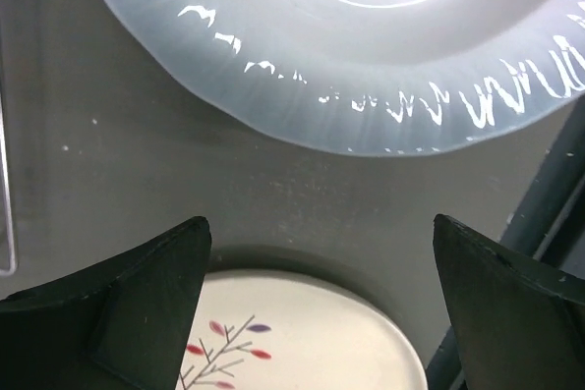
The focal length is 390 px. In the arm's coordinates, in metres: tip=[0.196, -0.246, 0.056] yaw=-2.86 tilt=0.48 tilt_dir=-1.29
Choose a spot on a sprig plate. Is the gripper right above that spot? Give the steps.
Sprig plate: at (313, 354)
Where the gripper would land: (321, 182)
Error right in the image ≈ -0.006 m
Error up in the image ≈ -0.110 m
Image right, in the arm's axes = (cos(yaw), sin(yaw)) = (cos(-2.86), sin(-2.86)) = (-0.961, -0.278)
Image up, in the arm's axes = (-sin(yaw), cos(yaw)) = (0.278, -0.961)
Move = error right × image right + error up × image up = -0.006 × (-0.961, -0.278) + (-0.110) × (0.278, -0.961) = (-0.025, 0.107) m
New position = tip + move = (0.196, -0.246) + (-0.025, 0.107) = (0.171, -0.139) m
Distance to move = √((-0.025)² + 0.107²) = 0.110 m
Lined up (within 0.02 m)? 0.110 ≥ 0.02, so no
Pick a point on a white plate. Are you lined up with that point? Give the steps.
White plate: at (391, 87)
Where the gripper would land: (321, 182)
Error right in the image ≈ 0.027 m
Error up in the image ≈ 0.051 m
Image right, in the arm's axes = (cos(yaw), sin(yaw)) = (cos(-2.86), sin(-2.86)) = (-0.961, -0.278)
Image up, in the arm's axes = (-sin(yaw), cos(yaw)) = (0.278, -0.961)
Move = error right × image right + error up × image up = 0.027 × (-0.961, -0.278) + 0.051 × (0.278, -0.961) = (-0.012, -0.057) m
New position = tip + move = (0.196, -0.246) + (-0.012, -0.057) = (0.184, -0.303) m
Distance to move = √((-0.012)² + (-0.057)²) = 0.058 m
Lined up (within 0.02 m)? 0.058 ≥ 0.02, so no
